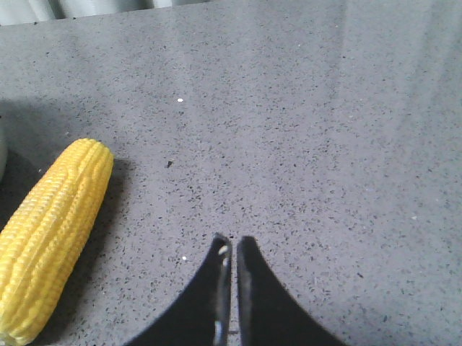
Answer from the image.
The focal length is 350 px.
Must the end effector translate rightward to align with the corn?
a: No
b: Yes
a
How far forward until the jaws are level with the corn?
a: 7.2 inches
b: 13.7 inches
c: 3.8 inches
c
